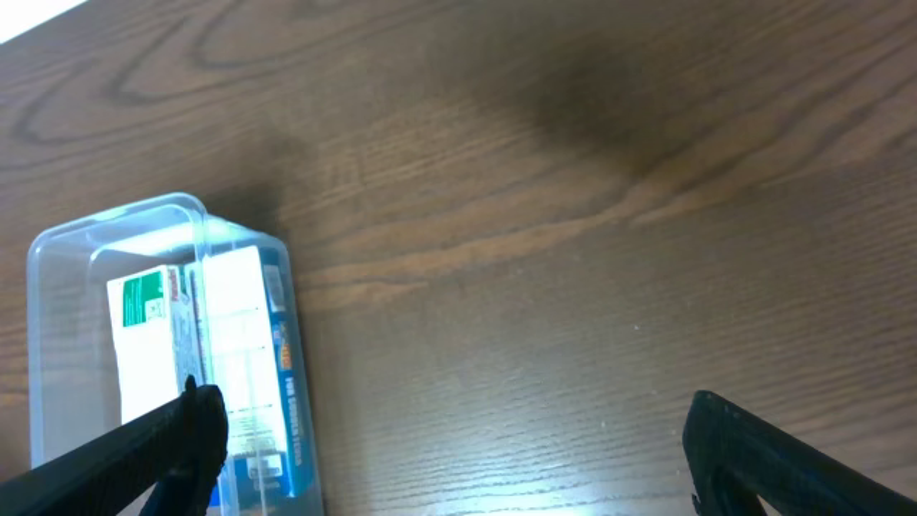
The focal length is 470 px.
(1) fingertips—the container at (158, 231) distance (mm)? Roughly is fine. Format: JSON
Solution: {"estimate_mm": 284}
